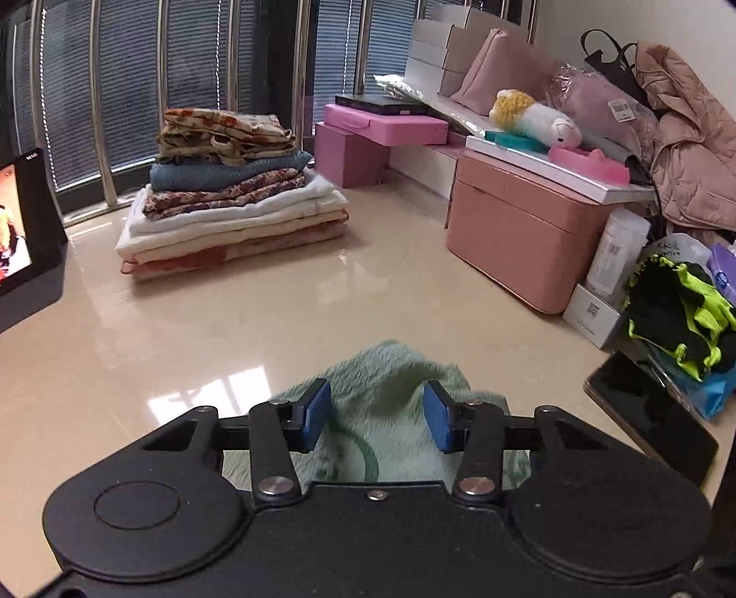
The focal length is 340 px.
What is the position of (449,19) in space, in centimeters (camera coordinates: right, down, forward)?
(14.0, -54.6, 48.1)

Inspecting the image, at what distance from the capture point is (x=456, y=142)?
0.491m

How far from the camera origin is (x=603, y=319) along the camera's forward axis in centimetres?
29.3

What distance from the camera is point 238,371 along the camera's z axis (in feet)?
0.841

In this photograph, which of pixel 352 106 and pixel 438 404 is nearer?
pixel 438 404

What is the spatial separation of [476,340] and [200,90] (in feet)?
2.141

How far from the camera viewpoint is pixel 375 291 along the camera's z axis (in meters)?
0.353

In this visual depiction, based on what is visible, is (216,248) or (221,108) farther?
(221,108)

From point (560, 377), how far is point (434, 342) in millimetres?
122

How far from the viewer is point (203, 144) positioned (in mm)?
338

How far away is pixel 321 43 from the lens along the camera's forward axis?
1.868ft

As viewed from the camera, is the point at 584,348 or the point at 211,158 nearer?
the point at 584,348

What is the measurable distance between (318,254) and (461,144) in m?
0.289

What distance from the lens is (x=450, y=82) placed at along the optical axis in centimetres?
50.5

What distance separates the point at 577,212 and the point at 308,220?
0.291 meters

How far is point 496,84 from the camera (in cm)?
43.7

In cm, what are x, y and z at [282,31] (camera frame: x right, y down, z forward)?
(-18.7, -53.8, 50.1)

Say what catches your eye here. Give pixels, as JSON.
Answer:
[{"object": "green towel", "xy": [381, 371]}]
